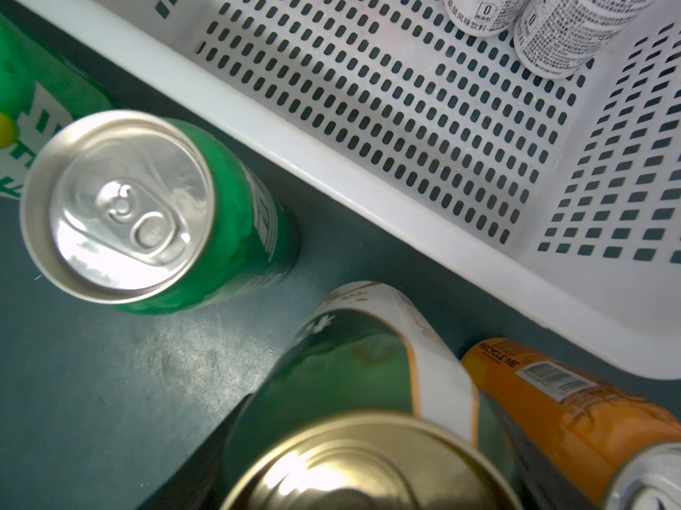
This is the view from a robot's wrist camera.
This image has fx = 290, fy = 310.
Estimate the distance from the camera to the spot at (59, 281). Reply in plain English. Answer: The camera is separated from the spot at (59, 281) by 89 millimeters.
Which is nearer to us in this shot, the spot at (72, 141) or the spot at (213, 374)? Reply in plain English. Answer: Between the spot at (72, 141) and the spot at (213, 374), the one that comes first in depth is the spot at (72, 141).
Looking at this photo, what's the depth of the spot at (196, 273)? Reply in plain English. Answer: The distance between the camera and the spot at (196, 273) comes out to 95 millimeters.
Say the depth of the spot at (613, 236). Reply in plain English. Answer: The picture puts the spot at (613, 236) at a depth of 143 millimeters.
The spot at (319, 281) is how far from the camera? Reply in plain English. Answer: The distance from the camera to the spot at (319, 281) is 206 millimeters.
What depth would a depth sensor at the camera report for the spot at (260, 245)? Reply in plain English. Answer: The range from the camera to the spot at (260, 245) is 117 millimeters.
